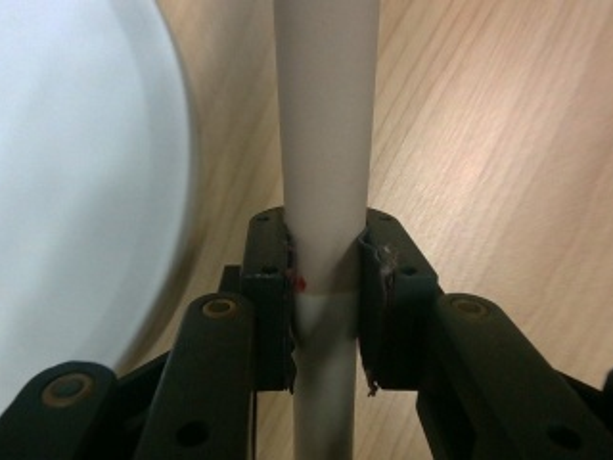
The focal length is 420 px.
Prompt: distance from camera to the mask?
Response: Not in the image.

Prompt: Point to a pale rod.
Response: 326,144

